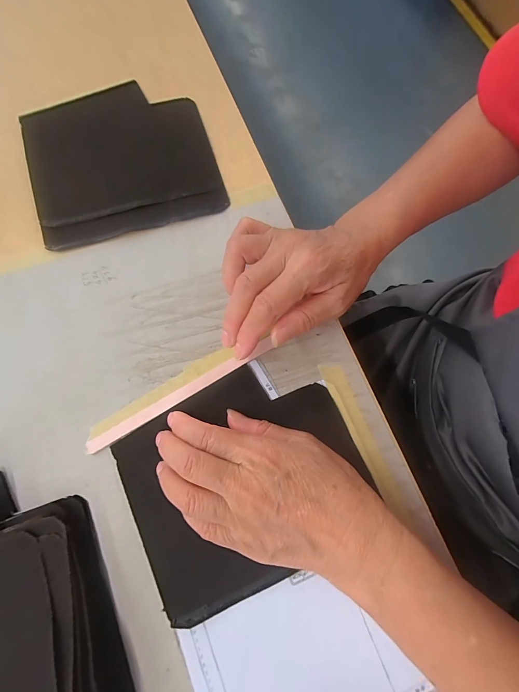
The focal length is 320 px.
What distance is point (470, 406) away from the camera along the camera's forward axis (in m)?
0.289

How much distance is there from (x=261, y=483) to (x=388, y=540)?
8.0cm

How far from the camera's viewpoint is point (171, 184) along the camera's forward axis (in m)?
0.308

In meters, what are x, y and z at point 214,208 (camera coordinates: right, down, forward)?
(-0.043, -0.130, 0.305)

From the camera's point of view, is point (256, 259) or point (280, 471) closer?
point (280, 471)

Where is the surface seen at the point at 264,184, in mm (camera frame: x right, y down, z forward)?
(5, -158, 315)

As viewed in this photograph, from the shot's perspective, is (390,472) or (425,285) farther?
(425,285)

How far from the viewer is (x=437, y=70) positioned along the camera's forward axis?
1.355 meters

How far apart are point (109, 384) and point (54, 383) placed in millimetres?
44

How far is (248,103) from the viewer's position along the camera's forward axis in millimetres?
1171

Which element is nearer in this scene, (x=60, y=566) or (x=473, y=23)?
(x=60, y=566)

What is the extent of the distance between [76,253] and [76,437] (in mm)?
160

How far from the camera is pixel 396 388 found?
378mm

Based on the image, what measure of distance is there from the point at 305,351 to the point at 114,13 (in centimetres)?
40.1

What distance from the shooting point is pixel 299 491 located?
0.199m

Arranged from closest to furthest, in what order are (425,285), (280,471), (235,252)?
(280,471) → (235,252) → (425,285)

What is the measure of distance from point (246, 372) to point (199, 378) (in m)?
0.040

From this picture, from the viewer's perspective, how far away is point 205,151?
12.69 inches

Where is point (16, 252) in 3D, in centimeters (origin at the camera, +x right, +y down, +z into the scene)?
(-21.6, -8.3, 28.7)

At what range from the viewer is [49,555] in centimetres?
21.5

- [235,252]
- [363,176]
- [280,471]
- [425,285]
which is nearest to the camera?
[280,471]

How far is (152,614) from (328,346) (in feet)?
0.770

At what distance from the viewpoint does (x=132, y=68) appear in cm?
34.1
